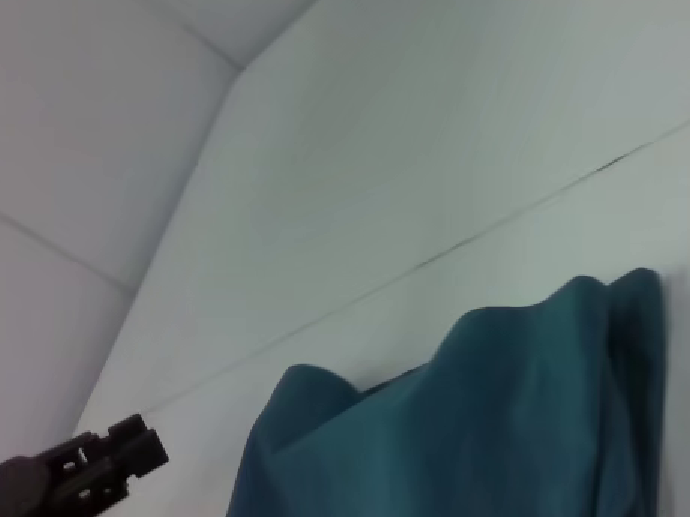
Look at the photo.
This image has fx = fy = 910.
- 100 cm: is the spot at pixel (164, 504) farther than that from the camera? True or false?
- False
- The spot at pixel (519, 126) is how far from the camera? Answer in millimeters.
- Roughly 553 mm
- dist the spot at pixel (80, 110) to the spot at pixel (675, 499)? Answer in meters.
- Roughly 0.953 m
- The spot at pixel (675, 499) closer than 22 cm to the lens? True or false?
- False
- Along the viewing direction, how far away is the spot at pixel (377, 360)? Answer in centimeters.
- Roughly 53.8 cm
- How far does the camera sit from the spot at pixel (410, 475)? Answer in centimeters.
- Roughly 33.1 cm
